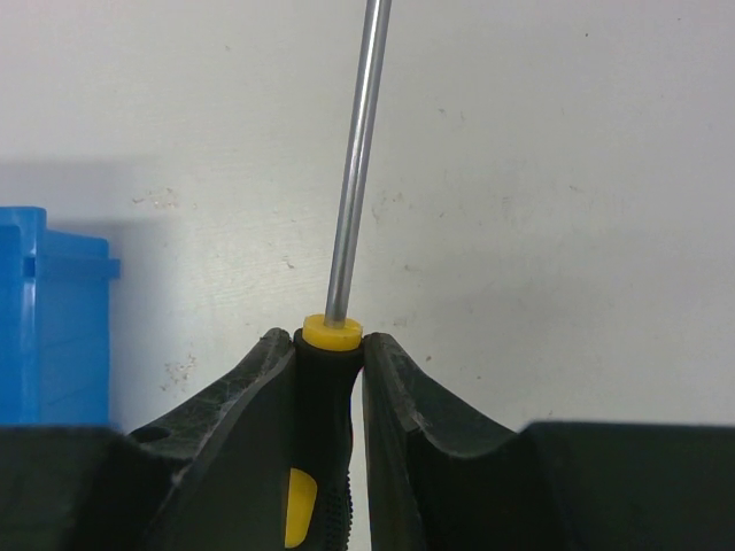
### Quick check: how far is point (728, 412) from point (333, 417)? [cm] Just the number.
41

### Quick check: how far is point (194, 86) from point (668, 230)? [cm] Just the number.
40

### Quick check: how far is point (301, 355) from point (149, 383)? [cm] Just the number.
32

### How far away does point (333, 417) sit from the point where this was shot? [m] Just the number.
0.13

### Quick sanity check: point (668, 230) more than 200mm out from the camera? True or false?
true

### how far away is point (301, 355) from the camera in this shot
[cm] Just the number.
13

